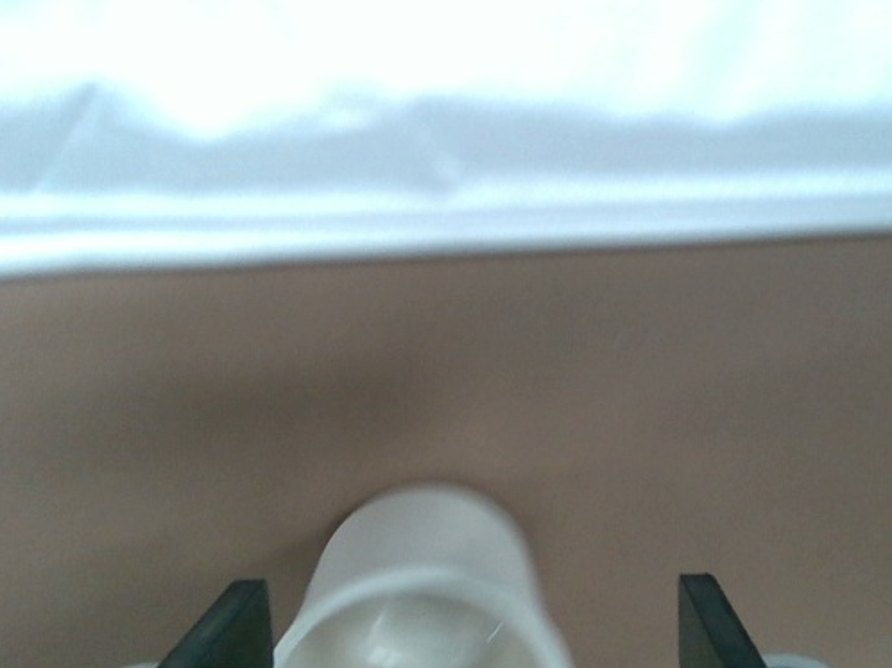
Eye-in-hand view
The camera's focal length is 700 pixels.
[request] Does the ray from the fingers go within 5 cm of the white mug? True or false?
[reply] false
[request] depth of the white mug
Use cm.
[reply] 28.4
